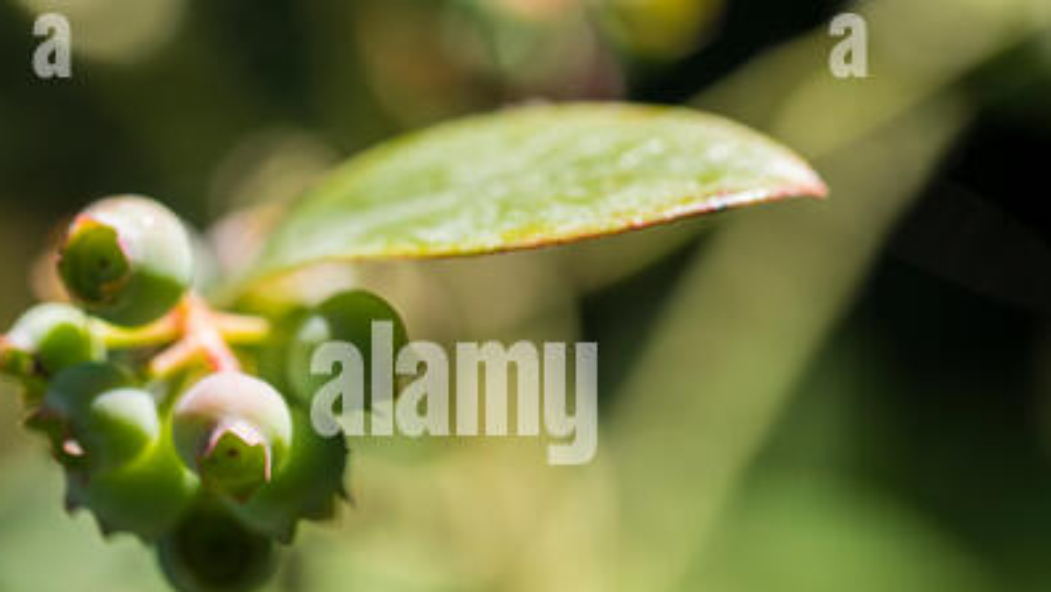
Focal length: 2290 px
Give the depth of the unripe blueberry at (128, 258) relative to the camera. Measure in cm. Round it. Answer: I'd estimate 14 centimeters.
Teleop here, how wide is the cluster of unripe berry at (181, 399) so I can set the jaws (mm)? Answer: Approximately 24 millimeters.
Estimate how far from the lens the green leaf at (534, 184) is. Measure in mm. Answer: The green leaf at (534, 184) sits about 140 millimeters away.
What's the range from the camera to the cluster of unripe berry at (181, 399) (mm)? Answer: 136 millimeters or so.
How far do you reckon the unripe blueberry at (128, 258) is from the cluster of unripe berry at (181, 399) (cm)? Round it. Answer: Roughly 1 centimeter in a straight line.
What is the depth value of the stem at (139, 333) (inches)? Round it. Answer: Roughly 6 inches from the viewpoint.
